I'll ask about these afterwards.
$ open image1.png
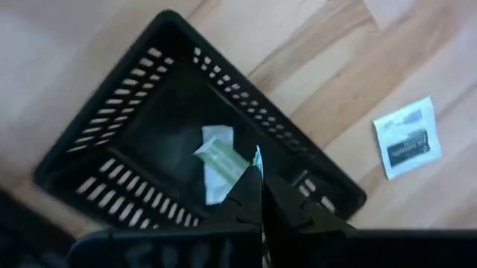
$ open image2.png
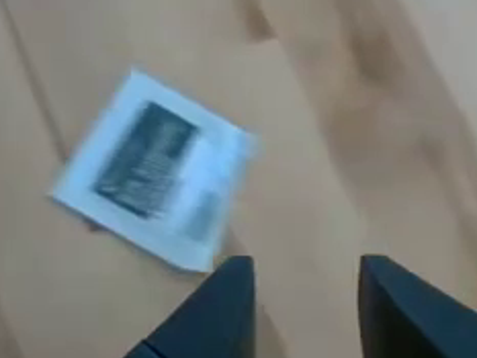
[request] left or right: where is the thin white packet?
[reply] left
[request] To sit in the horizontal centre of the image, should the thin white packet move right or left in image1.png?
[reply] left
